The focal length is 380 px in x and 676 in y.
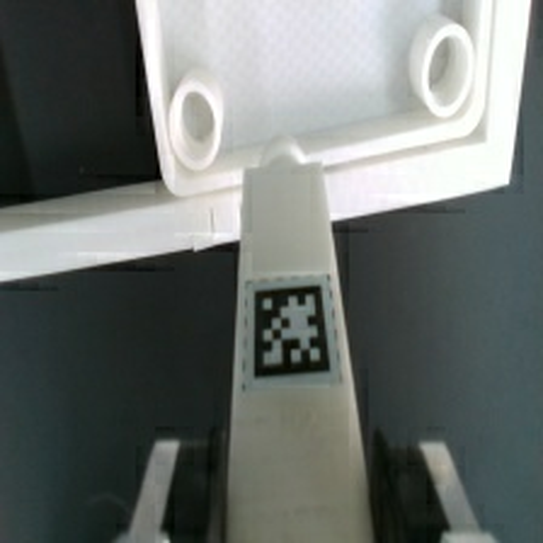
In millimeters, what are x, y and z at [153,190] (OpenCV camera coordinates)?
(-86, -31, 272)

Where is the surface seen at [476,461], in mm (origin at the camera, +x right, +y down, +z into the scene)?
(191, 104, 366)

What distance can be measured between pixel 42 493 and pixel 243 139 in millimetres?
264

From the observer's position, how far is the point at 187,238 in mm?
265

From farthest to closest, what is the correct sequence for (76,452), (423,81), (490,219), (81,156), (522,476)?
(522,476) → (76,452) → (490,219) → (81,156) → (423,81)

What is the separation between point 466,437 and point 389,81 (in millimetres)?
209

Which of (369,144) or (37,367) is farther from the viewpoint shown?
(37,367)

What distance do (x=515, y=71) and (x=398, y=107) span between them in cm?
7.2

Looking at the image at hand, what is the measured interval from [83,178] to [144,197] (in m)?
0.049

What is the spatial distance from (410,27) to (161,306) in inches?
8.64

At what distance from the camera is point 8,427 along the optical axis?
13.03 inches

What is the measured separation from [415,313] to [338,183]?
0.110m

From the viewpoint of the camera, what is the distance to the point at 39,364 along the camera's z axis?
0.316 m

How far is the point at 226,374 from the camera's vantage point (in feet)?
1.076

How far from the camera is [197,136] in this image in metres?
0.269

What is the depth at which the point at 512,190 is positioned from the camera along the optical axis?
297 millimetres

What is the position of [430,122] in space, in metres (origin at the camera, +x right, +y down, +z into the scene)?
(0.105, -0.055, 0.260)

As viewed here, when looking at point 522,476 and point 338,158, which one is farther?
point 522,476

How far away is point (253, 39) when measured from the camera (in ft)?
0.853

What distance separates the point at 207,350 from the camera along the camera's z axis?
1.053 ft

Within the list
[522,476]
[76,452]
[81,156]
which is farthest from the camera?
[522,476]

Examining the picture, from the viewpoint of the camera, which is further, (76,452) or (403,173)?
(76,452)

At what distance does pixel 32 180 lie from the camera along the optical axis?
27.7 cm
